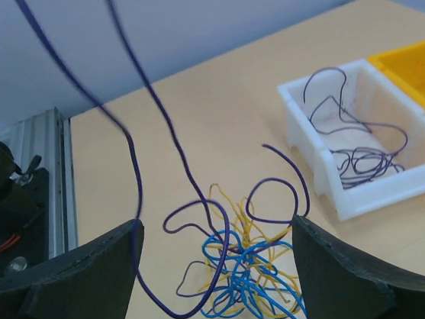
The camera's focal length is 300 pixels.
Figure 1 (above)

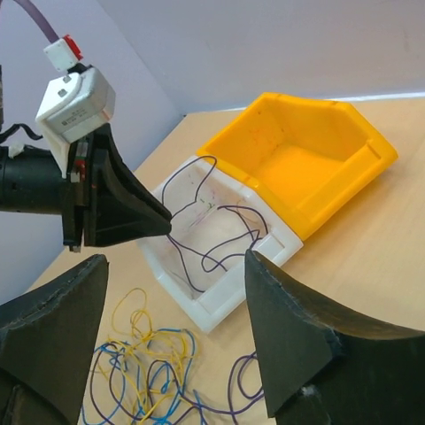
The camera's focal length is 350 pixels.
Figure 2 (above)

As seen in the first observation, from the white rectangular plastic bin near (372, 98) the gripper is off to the left.
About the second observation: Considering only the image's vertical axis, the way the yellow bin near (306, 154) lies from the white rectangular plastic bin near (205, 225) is up.
